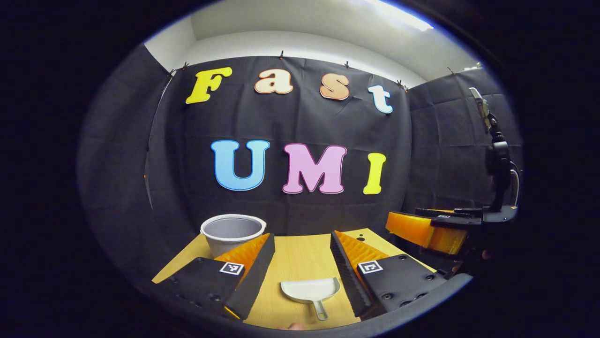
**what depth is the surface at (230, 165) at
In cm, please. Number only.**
65

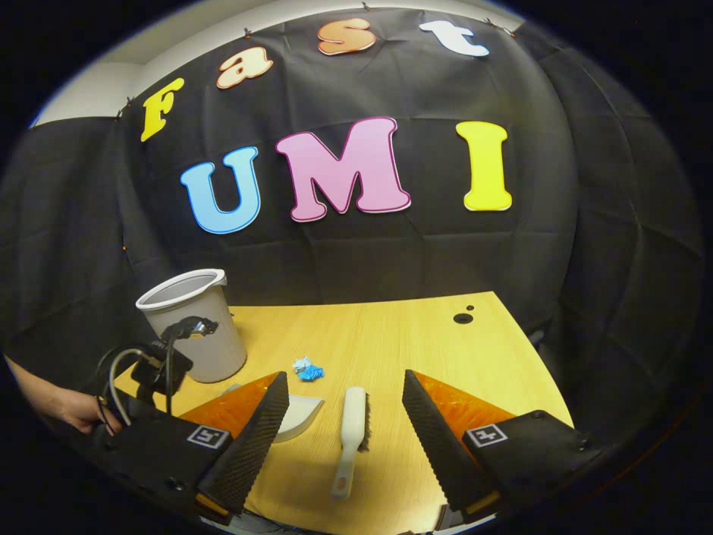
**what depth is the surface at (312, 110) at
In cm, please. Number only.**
55

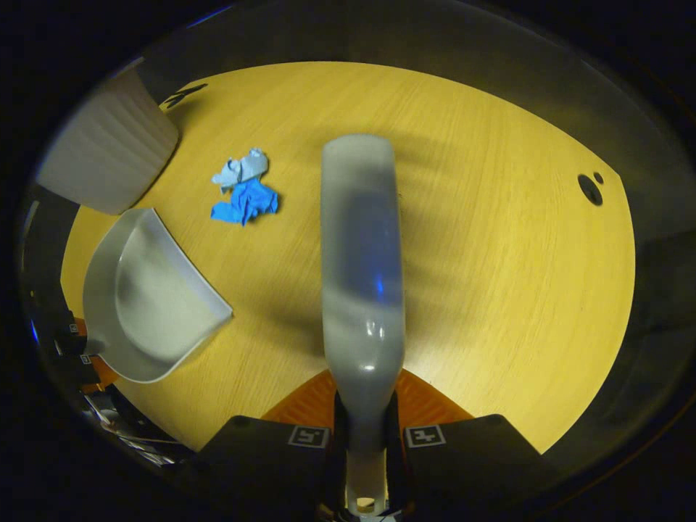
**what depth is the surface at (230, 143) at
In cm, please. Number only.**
22

